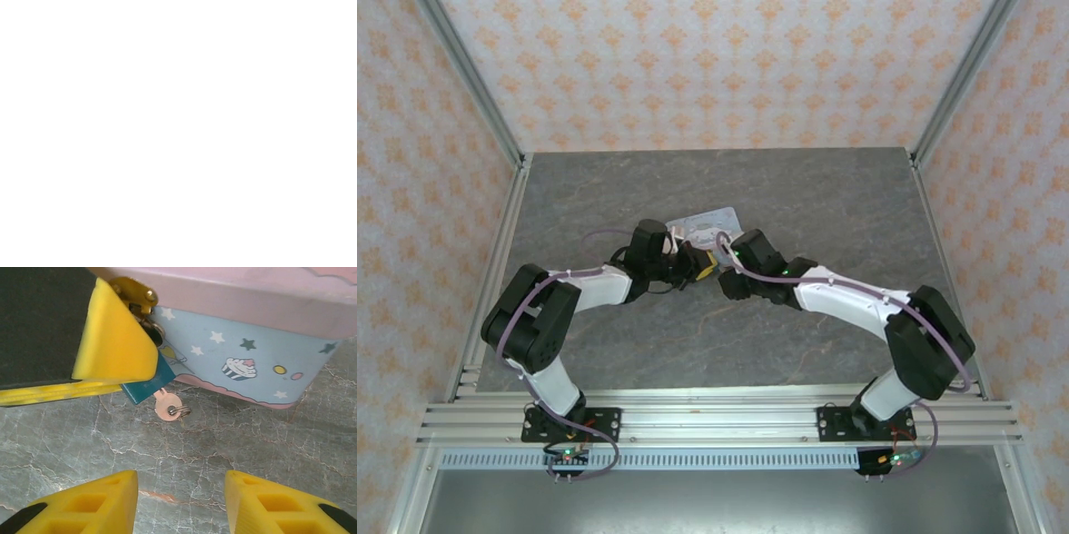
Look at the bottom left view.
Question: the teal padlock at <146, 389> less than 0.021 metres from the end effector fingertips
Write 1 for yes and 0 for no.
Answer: 0

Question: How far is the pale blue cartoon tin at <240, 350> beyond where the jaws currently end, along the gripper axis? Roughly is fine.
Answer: 2 centimetres in the pointing direction.

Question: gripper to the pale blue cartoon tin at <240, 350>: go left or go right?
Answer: That's right.

